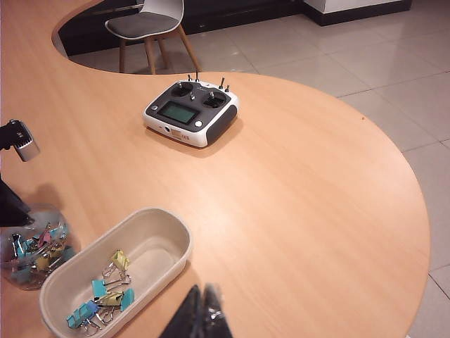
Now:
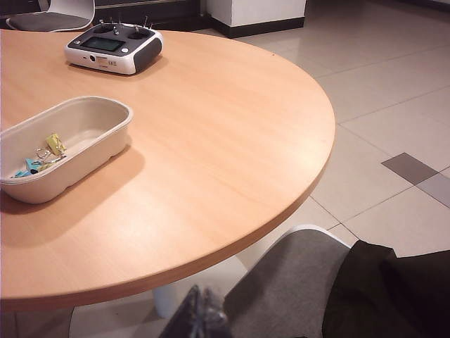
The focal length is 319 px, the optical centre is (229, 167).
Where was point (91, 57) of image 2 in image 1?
[166, 128]
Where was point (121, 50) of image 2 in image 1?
[195, 123]
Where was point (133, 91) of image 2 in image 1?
[202, 174]
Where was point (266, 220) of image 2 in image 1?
out of view
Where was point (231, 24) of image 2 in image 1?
[324, 10]
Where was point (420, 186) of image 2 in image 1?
out of view
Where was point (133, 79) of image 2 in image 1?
[205, 153]
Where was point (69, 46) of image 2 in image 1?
[146, 112]
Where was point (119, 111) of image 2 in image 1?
[181, 231]
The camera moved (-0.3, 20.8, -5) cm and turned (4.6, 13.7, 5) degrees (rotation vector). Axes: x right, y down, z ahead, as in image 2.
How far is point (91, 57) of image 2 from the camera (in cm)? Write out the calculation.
In image 1: (166, 128)
Lens distortion: small
With the camera's turn undone = (166, 128) rotated by (-4.6, -13.7, -5) degrees = (79, 161)
Disparity in y = 161 - 57 = 104 px
Pixels from centre = 161 - 167 = -6 px
Depth = (focal length * move down - pixels from centre * move ahead) / disparity = (319 * 20.8 - (-6) * (-5)) / 104 = (6635.2 - 30) / 104 = 6605.2 / 104 = 63.5 cm
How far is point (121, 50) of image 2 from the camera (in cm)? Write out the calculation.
In image 1: (195, 123)
Lens distortion: small
With the camera's turn undone = (195, 123) rotated by (-4.6, -13.7, -5) degrees = (112, 154)
Disparity in y = 154 - 50 = 104 px
Pixels from centre = 154 - 167 = -13 px
Depth = (focal length * move down - pixels from centre * move ahead) / disparity = (319 * 20.8 - (-13) * (-5)) / 104 = (6635.2 - 65) / 104 = 6570.2 / 104 = 63.2 cm
